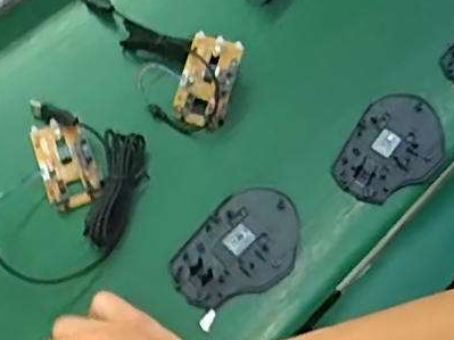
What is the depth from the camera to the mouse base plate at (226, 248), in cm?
50.5
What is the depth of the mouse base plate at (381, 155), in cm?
54.4
